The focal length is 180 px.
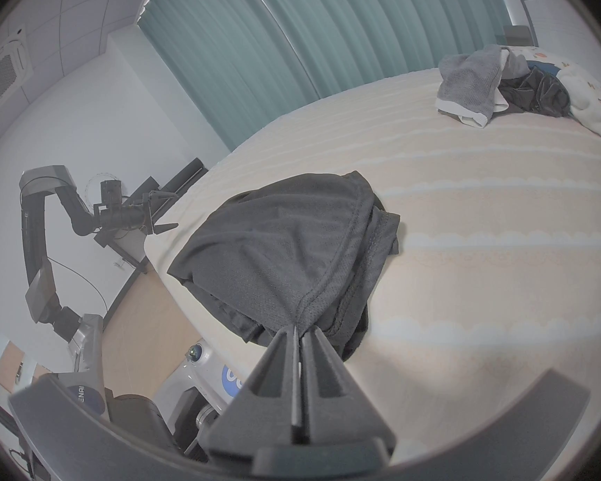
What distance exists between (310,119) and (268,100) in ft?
4.50

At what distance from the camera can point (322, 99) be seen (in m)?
1.05

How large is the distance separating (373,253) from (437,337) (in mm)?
76

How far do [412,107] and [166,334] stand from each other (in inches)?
64.03

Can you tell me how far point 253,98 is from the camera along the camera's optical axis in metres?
1.60

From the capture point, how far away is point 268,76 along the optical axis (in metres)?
1.34

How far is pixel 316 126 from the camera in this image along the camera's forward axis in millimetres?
533

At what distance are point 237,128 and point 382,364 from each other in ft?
8.60

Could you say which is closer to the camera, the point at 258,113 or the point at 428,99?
the point at 428,99

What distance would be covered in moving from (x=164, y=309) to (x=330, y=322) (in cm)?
158.0

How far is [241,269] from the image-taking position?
15.9cm

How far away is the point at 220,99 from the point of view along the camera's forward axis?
1.72m

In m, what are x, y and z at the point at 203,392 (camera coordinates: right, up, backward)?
(-0.205, -0.328, -0.289)

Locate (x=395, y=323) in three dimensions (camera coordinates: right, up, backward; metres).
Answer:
(0.065, -0.057, -0.111)

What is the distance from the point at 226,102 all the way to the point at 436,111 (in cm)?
234.4

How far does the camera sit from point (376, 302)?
12.6 cm

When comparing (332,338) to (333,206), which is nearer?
(332,338)

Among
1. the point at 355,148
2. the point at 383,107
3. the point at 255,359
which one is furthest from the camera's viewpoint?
the point at 383,107

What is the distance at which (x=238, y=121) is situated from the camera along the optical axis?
6.355 feet

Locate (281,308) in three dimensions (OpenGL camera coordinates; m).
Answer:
(-0.013, -0.046, -0.119)

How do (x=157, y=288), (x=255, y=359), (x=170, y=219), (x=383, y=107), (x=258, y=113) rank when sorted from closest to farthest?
(x=255, y=359), (x=383, y=107), (x=170, y=219), (x=157, y=288), (x=258, y=113)

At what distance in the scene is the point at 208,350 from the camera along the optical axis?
0.36 metres

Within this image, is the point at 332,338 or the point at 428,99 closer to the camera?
the point at 332,338
